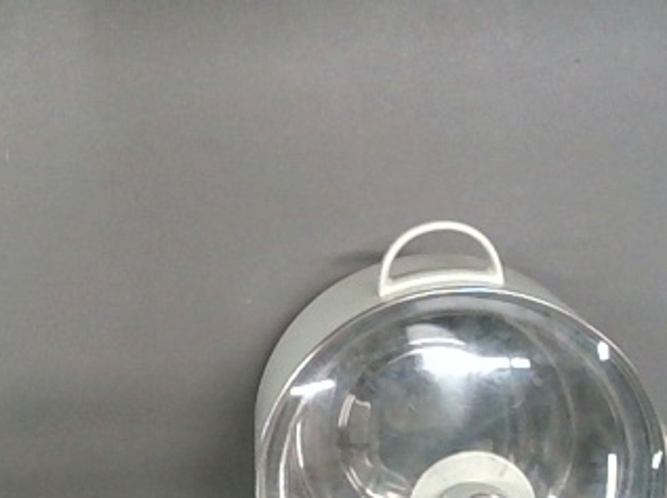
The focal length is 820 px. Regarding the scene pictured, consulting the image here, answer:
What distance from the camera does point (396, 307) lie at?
47.0cm

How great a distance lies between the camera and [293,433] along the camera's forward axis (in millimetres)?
488

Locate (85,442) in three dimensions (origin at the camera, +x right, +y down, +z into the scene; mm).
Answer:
(-187, 146, 593)

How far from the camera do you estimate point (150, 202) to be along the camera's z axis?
57.6 cm

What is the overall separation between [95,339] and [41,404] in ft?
0.218

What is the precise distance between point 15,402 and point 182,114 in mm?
247

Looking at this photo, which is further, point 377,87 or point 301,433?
point 377,87

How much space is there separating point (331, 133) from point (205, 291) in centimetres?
14.4

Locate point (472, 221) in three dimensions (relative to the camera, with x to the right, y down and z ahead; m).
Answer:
(0.098, -0.019, 0.593)

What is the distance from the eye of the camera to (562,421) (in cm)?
55.4

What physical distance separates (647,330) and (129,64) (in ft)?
1.372

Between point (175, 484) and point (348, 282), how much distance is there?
8.23 inches

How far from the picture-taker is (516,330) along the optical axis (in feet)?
1.696

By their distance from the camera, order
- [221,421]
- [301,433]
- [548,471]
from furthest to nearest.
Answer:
1. [221,421]
2. [548,471]
3. [301,433]

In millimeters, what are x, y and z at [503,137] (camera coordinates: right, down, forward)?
(118, -78, 588)

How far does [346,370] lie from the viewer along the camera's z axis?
1.767ft

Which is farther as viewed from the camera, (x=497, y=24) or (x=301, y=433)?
(x=497, y=24)

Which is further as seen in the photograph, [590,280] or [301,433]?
[590,280]

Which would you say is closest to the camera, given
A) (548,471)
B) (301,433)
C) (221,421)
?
(301,433)

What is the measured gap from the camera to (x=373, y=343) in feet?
1.775

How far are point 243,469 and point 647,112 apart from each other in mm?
388

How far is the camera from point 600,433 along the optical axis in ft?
1.725

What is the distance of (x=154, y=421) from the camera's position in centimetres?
59.5
